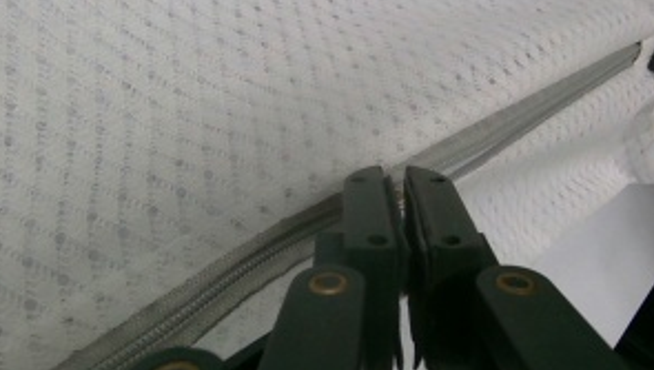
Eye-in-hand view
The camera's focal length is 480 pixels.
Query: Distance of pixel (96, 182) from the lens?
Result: 9.2 centimetres.
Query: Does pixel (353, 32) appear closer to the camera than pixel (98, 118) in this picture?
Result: No.
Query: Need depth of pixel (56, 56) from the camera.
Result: 9.1 centimetres.
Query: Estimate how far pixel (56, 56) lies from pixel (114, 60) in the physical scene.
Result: 1.0 centimetres.
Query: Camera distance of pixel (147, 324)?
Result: 9.5 centimetres.
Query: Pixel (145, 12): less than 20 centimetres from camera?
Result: Yes.
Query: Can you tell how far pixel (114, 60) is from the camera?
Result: 9.6 centimetres.
